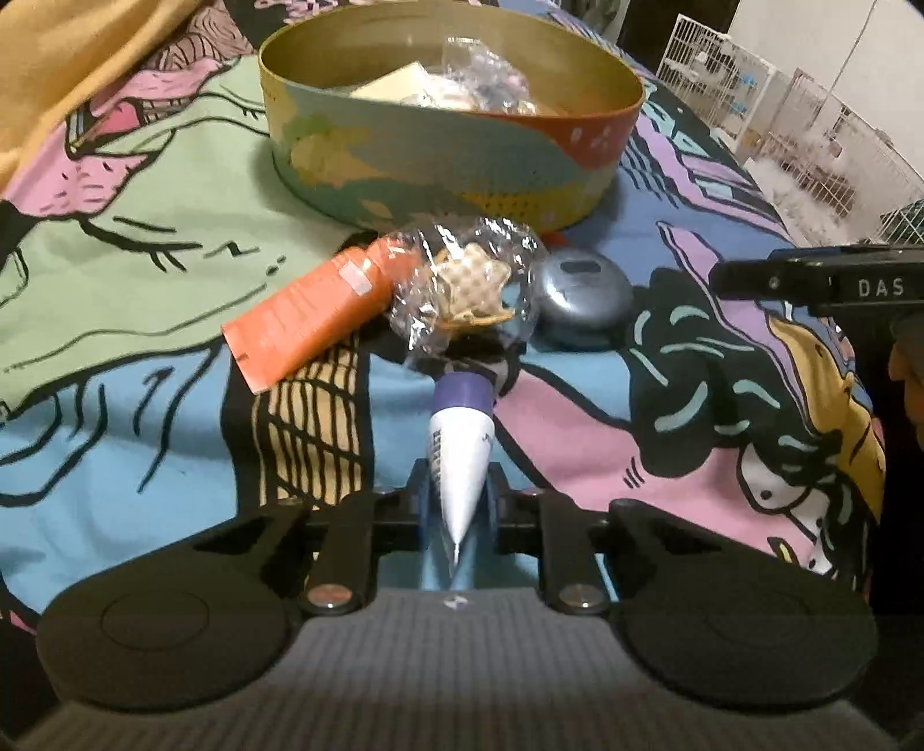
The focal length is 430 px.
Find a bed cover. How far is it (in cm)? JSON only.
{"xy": [152, 220], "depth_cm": 21.0}
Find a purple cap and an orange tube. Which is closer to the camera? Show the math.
Purple cap: at (457, 389), depth ≈ 14.9 cm
Orange tube: at (287, 330), depth ≈ 18.2 cm
Compare the depths: 14.9 < 18.2
Closer to the camera: purple cap
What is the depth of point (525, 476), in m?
0.17
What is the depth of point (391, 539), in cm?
9.3
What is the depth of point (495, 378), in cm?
17.9
